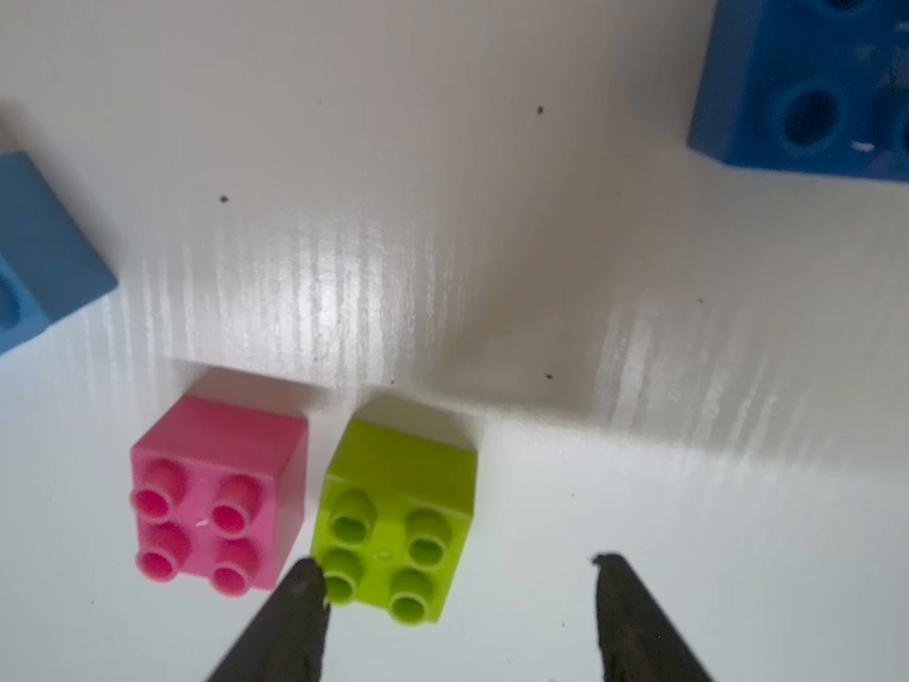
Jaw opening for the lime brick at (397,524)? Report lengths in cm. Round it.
3
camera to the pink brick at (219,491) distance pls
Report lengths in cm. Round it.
11
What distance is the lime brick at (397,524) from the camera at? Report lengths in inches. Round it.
4
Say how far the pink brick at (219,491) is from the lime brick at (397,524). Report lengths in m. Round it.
0.04
